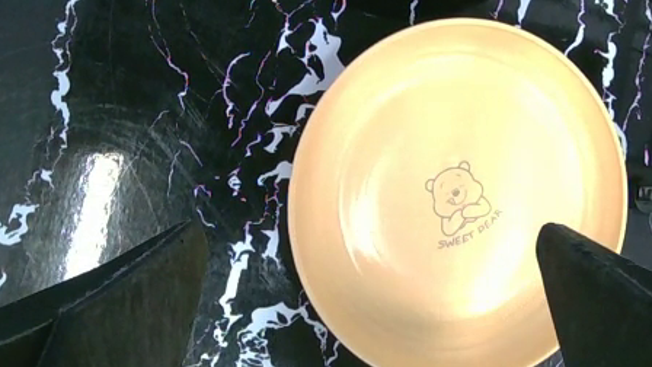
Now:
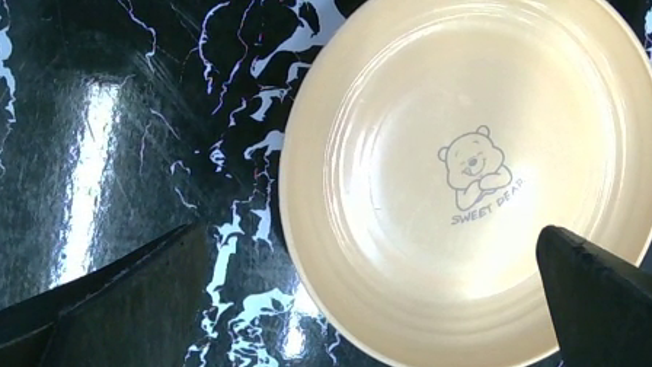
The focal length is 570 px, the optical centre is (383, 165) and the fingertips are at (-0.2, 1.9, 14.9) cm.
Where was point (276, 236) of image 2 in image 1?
[283, 255]
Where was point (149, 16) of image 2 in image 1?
[183, 63]
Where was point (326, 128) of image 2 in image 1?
[329, 159]
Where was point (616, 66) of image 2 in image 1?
[578, 112]
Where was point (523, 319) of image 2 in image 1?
[509, 334]
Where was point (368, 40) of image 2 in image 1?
[365, 84]
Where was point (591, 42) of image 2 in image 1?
[556, 92]
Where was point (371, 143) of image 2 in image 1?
[367, 174]
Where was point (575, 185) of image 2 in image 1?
[547, 216]
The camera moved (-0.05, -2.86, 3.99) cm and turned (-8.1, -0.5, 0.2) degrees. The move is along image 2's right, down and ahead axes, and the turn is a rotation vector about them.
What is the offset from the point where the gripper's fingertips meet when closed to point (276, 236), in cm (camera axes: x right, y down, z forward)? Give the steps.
Same point in image 1: (283, 255)
Lens distortion: small
With the camera's turn undone = (283, 255) rotated by (8.1, 0.5, -0.2) degrees = (289, 174)
Parallax in y = 174 - 236 = -62 px
Pixels from centre = 174 - 165 = 9 px
Depth = (focal length * move down - pixels from centre * move ahead) / parallax = (570 * (-2.86) - 9 * 3.99) / (-62) = (-1630.2 - 35.91) / (-62) = -1666.11 / (-62) = 26.9 cm
Right of the camera = (x - centre x) * depth / focal length = (276 - 383) * 26.9 / 570 = -5.0 cm
Down from the camera = (y - centre y) * depth / focal length = (236 - 165) * 26.9 / 570 = 3.4 cm
Offset = (right, down, depth) - fingertips = (-5.0, 3.4, 26.9) - (-0.2, 1.9, 14.9) = (-4.8, 1.5, 12.0) cm
Would closing now pinch that exact spot? no
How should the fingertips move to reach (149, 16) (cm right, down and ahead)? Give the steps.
Same point in image 1: (183, 63)
Lens distortion: small
With the camera's turn undone = (183, 63) rotated by (8.1, 0.5, -0.2) degrees = (181, -22)
Parallax in y = -22 - 16 = -38 px
Pixels from centre = -22 - 165 = -187 px
Depth = (focal length * move down - pixels from centre * move ahead) / parallax = (570 * (-2.86) - (-187) * 3.99) / (-38) = (-1630.2 - (-746.13)) / (-38) = -884.07 / (-38) = 23.3 cm
Right of the camera = (x - centre x) * depth / focal length = (149 - 383) * 23.3 / 570 = -9.6 cm
Down from the camera = (y - centre y) * depth / focal length = (16 - 165) * 23.3 / 570 = -6.1 cm
Offset = (right, down, depth) - fingertips = (-9.6, -6.1, 23.3) - (-0.2, 1.9, 14.9) = (-9.4, -8.0, 8.4) cm
Would closing now pinch that exact spot? no
